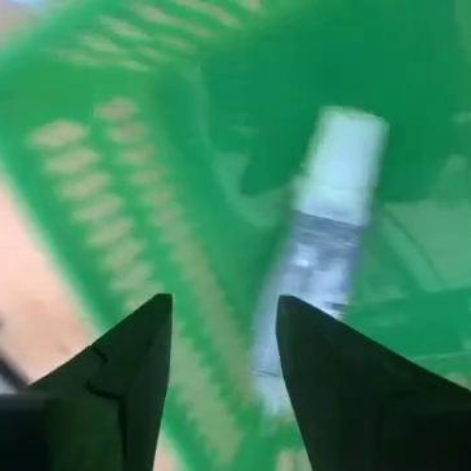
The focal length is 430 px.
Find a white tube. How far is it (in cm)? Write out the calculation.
Location: (327, 224)
Edges: (281, 250), (353, 274)
Apparent span = √((353 − 281)² + (274 − 250)²) = 76 px
Actual span ≈ 2.1 cm
Depth = focal length × actual span ÷ apparent span = 430 × 2.1 ÷ 76 = 11.9 cm
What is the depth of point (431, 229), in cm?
12.4
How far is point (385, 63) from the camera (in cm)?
10.8
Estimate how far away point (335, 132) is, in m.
0.11
